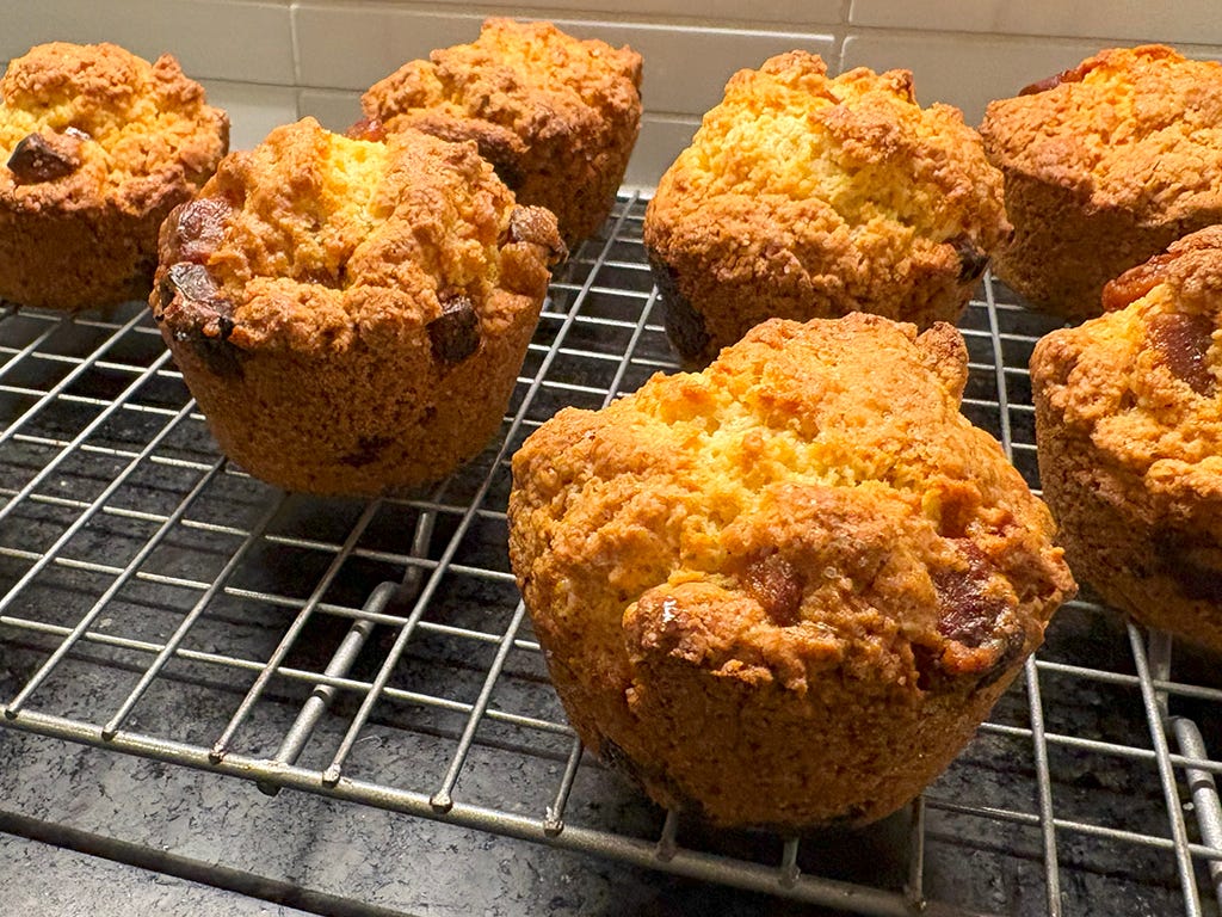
From the viewpoint of this photo, the point at (866, 141) is 13 inches away.
The distance from the golden brown muffin located at (783, 572) to the muffin base located at (353, 408) is 4 inches.
The distance between the lens and the muffin base located at (353, 408) is 12 inches.
From where the picture was taken, the golden brown muffin located at (783, 572) is about 9 inches away.
The distance from the camera to the point at (297, 53) comes out to 17 inches.
